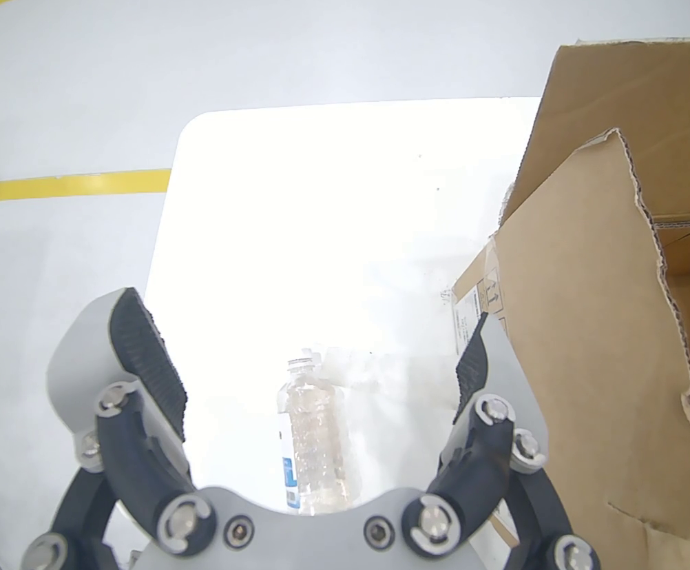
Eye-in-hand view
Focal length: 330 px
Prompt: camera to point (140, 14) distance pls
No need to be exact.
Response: It's about 147 cm away.

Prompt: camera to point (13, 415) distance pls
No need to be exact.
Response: It's about 100 cm away.

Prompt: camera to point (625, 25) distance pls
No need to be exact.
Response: It's about 123 cm away.

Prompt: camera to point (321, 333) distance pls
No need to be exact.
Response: It's about 40 cm away.

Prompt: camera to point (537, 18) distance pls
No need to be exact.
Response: It's about 127 cm away.

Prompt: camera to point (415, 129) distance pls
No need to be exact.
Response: It's about 47 cm away.

